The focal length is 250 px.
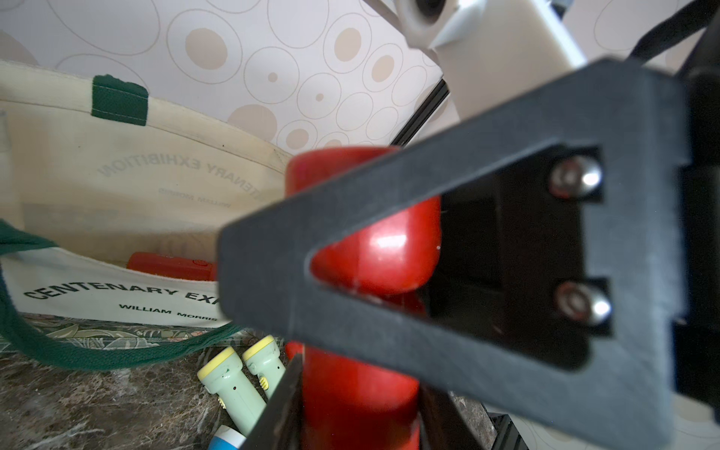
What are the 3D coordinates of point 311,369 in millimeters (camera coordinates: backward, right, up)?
(-66, -12, -35)

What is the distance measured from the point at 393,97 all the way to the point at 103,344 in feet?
2.264

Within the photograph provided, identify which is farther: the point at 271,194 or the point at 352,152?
the point at 271,194

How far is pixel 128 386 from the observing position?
28.4 centimetres

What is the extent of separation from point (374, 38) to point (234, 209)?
420 millimetres

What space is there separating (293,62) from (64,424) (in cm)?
54.5

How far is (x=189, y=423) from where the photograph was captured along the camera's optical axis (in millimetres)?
296

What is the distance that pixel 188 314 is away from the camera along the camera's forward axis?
0.812 ft

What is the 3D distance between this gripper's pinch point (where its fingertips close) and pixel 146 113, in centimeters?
30.3

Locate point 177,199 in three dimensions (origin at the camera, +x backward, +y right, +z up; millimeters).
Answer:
(-320, -227, 30)

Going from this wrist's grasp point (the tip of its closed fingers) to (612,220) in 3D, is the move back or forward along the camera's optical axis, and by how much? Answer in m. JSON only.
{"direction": "back", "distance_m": 0.055}

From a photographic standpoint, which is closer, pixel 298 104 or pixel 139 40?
pixel 139 40

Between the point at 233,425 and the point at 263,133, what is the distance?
1.623ft

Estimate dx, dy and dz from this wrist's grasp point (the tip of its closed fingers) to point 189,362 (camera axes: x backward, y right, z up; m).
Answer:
(-0.233, -0.217, -0.117)

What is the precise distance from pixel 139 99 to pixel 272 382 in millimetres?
341

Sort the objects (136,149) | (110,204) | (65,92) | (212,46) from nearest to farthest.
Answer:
(65,92) → (136,149) → (110,204) → (212,46)

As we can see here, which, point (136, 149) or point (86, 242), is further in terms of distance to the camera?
point (86, 242)

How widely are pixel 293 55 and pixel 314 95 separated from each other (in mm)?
91

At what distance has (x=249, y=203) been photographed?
1.176 feet

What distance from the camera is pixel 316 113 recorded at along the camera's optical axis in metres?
0.584

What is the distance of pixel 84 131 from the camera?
0.235 m

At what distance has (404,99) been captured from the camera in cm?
67.8

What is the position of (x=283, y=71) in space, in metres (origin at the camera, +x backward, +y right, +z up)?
(-0.477, -0.138, 0.272)

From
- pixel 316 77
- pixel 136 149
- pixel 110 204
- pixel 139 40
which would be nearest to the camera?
pixel 136 149

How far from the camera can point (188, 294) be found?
215 millimetres

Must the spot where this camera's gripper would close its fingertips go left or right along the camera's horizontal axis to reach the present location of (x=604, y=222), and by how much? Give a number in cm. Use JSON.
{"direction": "right", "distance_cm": 4.0}

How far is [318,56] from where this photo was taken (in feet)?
1.590
